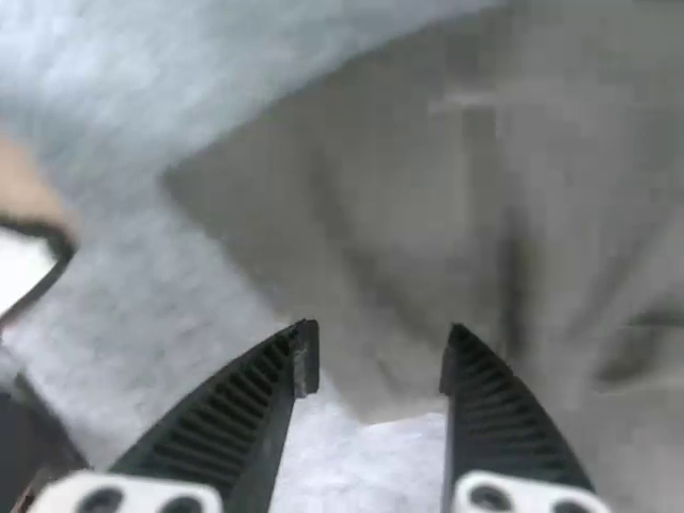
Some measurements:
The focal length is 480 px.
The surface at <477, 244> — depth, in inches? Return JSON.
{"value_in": 5.8}

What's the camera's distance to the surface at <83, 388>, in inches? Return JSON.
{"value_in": 7.9}

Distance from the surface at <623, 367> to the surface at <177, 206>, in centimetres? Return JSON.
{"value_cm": 15.9}

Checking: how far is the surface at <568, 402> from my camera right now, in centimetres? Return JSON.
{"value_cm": 18.1}

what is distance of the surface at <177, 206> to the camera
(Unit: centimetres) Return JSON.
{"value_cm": 14.8}

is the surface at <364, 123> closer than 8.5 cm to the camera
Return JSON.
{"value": false}

